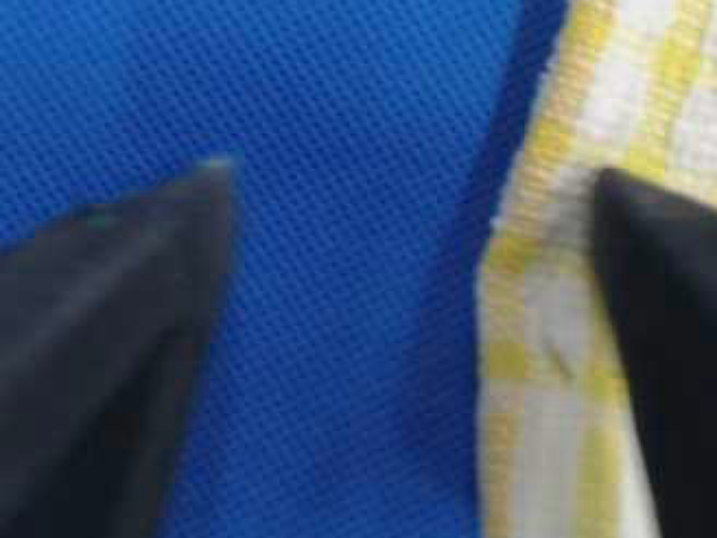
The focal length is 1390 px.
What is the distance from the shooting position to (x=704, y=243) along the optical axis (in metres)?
0.131

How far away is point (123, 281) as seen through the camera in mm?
122

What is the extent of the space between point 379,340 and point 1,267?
0.059 m

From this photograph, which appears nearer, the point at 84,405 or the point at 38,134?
the point at 84,405

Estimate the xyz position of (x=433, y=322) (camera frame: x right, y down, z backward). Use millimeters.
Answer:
(9, 6, -169)

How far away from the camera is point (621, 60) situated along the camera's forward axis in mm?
161

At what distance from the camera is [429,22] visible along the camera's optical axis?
0.162 m

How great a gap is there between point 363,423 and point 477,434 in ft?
0.046

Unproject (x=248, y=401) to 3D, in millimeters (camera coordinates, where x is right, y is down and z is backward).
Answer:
(-13, 16, -168)

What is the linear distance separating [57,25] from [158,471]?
0.177 ft

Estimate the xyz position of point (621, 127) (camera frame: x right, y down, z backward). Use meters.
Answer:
(0.031, -0.017, -0.162)

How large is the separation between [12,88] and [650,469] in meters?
0.083

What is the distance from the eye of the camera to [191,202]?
14.6 centimetres

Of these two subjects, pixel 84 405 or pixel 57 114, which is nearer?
pixel 84 405

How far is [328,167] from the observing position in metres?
0.165

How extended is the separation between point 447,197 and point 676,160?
28mm

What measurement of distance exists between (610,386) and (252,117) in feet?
0.173

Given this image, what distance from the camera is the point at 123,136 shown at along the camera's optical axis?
0.532 feet

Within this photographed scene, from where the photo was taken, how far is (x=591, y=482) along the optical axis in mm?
167

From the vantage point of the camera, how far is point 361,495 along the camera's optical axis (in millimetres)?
171
